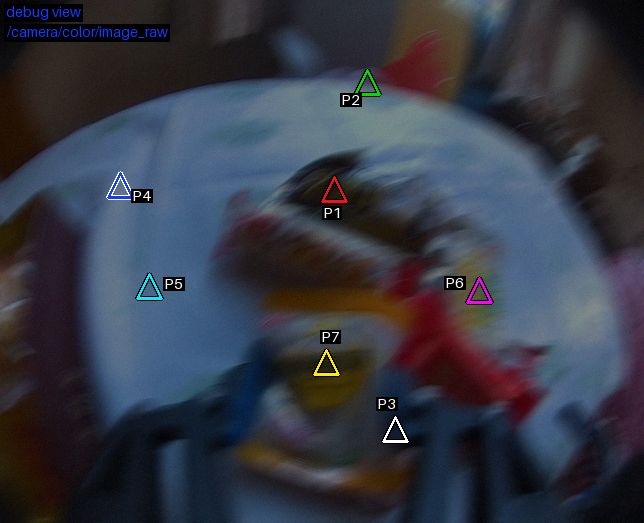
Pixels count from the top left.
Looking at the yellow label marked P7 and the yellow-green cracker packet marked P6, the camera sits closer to the yellow label.
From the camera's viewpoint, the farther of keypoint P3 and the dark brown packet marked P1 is the dark brown packet marked P1.
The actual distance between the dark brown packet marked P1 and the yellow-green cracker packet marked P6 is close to 116 mm.
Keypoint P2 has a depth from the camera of 419 mm.
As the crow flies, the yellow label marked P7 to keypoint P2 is 592 mm.
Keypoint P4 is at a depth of 144 mm.
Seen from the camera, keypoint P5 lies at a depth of 123 mm.
